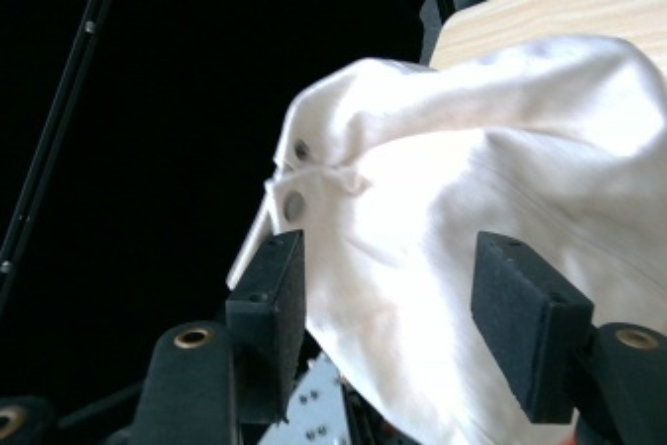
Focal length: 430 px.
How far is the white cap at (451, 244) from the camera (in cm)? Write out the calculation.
Physical size ≈ 16.9 cm
Edges: (341, 370), (628, 43)
Size in pixels = √((628 − 341)² + (370 − 43)²) = 435 px
Depth = focal length × physical size ÷ size in pixels = 430 × 16.9 ÷ 435 = 16.7 cm
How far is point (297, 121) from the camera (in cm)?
18.9
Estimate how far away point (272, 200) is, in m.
0.171
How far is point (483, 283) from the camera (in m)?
0.103
